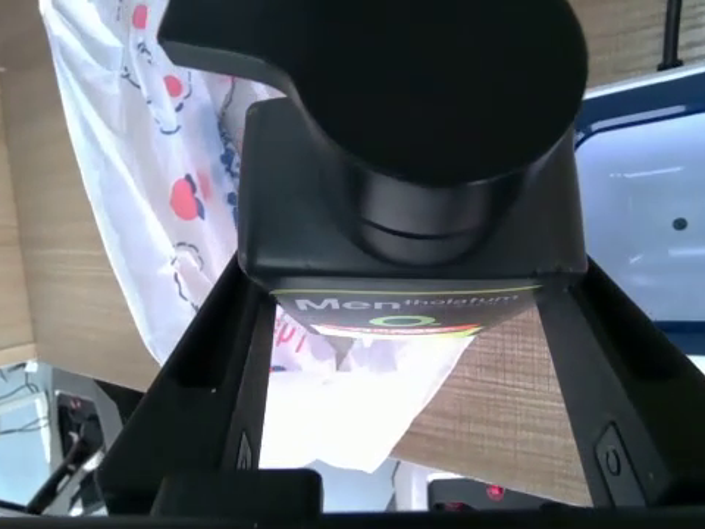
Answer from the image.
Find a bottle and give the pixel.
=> column 406, row 147
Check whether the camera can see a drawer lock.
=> No.
